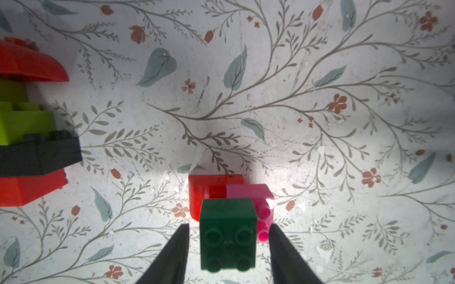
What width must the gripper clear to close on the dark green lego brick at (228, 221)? 0.029 m
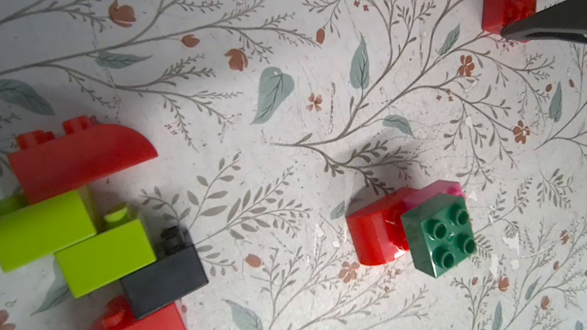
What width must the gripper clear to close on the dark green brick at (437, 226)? 0.035 m
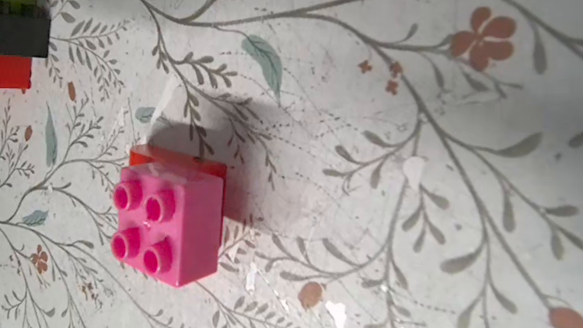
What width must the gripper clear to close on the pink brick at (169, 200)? 0.036 m
